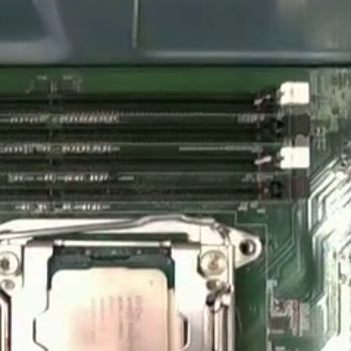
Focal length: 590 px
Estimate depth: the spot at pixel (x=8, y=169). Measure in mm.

197 mm

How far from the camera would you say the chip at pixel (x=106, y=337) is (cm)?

18.7 cm

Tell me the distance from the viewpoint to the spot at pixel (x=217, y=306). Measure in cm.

19.4 cm

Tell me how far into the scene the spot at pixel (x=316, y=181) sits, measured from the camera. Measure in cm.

20.7 cm

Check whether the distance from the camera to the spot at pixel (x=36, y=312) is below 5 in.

No

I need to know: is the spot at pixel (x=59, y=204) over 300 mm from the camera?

No

